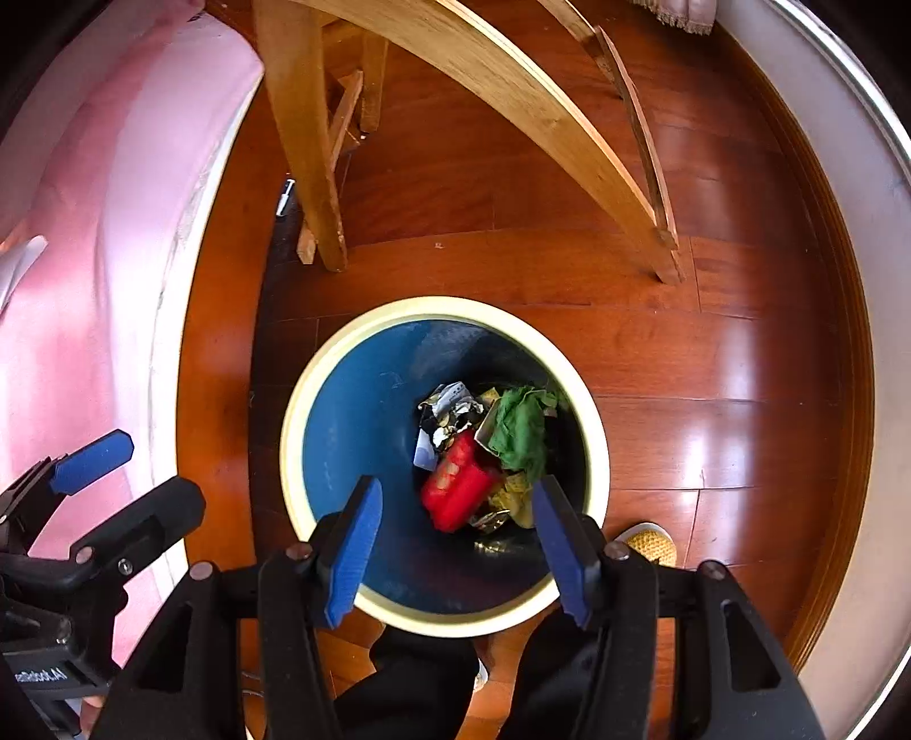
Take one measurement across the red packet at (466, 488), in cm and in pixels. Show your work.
Actual size ~ 6.1 cm
Edges: (437, 466), (483, 501)
Size in the image = sqrt((483 - 437)**2 + (501 - 466)**2) = 58 px
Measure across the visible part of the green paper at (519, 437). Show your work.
Actual size ~ 8.1 cm
Edges: (514, 470), (529, 386)
Size in the image = sqrt((529 - 514)**2 + (470 - 386)**2) = 85 px
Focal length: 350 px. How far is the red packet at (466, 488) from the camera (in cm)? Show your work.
Depth = focal length * actual size / size in the image = 350 * 6.1 / 58 = 36.8 cm
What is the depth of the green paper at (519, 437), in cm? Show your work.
Depth = focal length * actual size / size in the image = 350 * 8.1 / 85 = 33.4 cm
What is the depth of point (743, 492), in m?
0.35
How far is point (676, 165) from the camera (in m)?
0.39
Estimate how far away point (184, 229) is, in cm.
25.9
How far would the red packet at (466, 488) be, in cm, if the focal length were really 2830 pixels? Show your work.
Depth = focal length * actual size / size in the image = 2830 * 6.1 / 58 = 297.6 cm
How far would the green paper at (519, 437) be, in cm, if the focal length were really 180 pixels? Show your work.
Depth = focal length * actual size / size in the image = 180 * 8.1 / 85 = 17.2 cm
